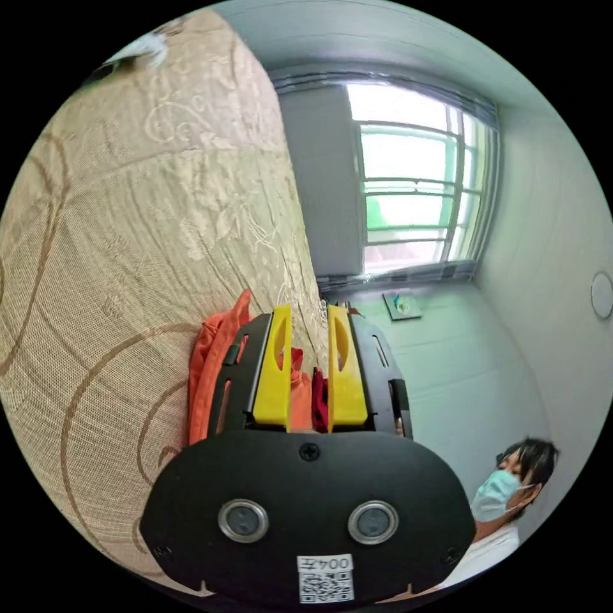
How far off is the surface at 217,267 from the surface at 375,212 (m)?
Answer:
2.557
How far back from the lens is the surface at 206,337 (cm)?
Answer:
22.3
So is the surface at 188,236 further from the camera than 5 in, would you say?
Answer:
yes
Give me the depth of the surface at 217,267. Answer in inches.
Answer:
11.1
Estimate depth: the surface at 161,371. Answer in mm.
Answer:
151
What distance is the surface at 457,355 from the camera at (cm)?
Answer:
190.9
